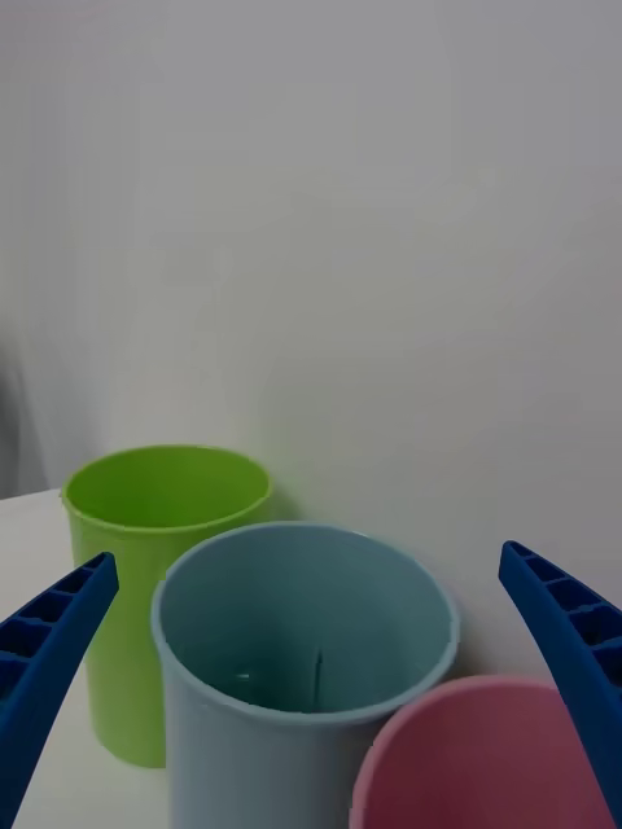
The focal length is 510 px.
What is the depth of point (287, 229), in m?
0.400
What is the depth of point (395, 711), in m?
0.213
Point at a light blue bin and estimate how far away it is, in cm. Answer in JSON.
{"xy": [266, 746], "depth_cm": 21.3}
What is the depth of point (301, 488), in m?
0.436
